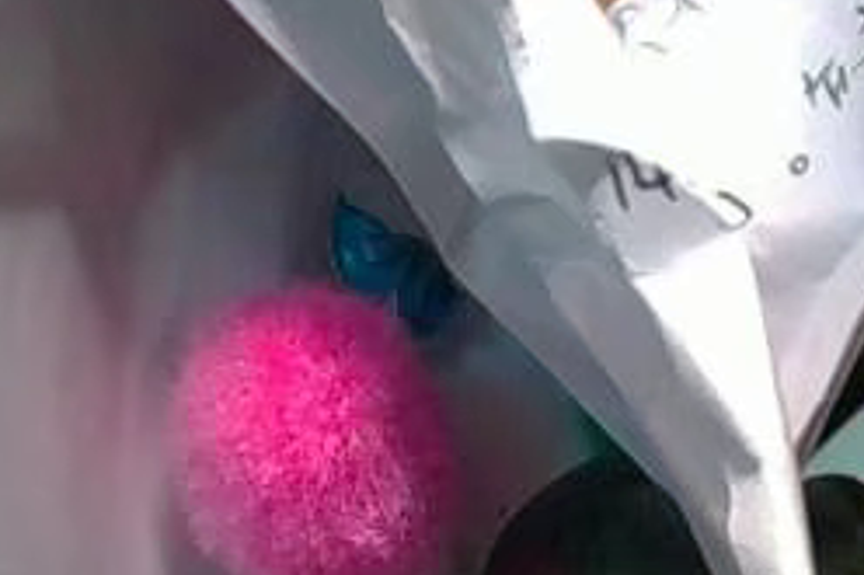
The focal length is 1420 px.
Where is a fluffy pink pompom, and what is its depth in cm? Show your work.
Location: (315, 440)
Opposite edges: (178, 485), (447, 423)
Apparent size = sqrt((447 - 178)^2 + (485 - 423)^2) = 276 px
Actual size: about 1.9 cm
Depth = focal length * actual size / apparent size = 1420 * 1.9 / 276 = 9.8 cm
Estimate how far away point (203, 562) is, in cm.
10.3
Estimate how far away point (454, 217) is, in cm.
8.0
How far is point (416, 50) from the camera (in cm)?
7.8
